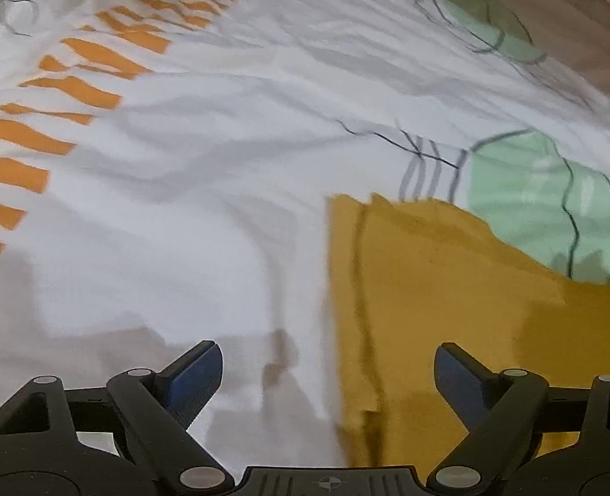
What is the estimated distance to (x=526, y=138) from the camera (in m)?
0.385

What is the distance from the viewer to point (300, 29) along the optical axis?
411 mm

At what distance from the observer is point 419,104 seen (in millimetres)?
354

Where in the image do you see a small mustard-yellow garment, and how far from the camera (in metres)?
(480, 305), 0.245 metres

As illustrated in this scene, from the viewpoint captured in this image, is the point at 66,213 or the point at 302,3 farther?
the point at 302,3

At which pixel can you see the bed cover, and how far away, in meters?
[195, 166], 0.245 meters

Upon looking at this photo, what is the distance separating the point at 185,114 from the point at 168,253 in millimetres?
115

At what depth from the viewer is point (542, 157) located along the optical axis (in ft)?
1.212

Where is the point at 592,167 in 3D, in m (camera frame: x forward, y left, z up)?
(0.421, -0.335, 0.096)

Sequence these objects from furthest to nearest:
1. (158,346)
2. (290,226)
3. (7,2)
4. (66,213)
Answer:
(7,2)
(290,226)
(66,213)
(158,346)

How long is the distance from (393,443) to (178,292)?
0.393ft

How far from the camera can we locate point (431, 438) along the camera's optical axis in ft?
0.603

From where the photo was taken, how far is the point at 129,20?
0.319m

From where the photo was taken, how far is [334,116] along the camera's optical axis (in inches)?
12.49

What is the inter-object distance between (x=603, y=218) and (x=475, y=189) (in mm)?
168

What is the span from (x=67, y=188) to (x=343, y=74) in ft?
0.789

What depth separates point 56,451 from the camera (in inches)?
2.45

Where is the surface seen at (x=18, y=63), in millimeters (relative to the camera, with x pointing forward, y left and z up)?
(262, 224, 143)

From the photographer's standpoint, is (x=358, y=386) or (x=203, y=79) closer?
(x=358, y=386)
